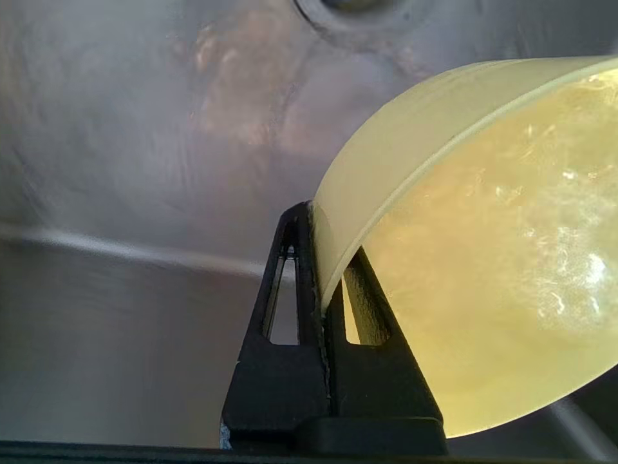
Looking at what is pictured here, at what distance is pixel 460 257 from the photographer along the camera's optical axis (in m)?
0.170

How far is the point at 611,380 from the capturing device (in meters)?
0.346

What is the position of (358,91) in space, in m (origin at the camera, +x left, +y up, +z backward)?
(-0.039, 0.112, -0.341)

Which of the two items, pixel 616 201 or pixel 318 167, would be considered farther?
pixel 318 167

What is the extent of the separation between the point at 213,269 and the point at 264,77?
0.168 metres

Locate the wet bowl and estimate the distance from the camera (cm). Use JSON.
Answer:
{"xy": [501, 258], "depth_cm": 16.8}

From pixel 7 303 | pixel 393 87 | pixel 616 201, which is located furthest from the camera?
pixel 393 87

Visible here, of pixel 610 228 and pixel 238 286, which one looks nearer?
pixel 610 228

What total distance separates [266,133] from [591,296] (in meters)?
0.247

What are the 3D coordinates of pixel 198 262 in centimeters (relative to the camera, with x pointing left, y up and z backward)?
(9.9, -2.7, -36.8)

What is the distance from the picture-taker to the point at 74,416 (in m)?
0.231

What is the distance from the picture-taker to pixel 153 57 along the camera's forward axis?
290 millimetres

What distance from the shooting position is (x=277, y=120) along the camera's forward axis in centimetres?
33.5

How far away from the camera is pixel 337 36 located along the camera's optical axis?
31.6 centimetres

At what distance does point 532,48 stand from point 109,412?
1.372 ft

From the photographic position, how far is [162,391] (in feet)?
0.869

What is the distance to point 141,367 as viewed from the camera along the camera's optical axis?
27.3 centimetres

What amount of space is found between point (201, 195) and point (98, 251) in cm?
10.1
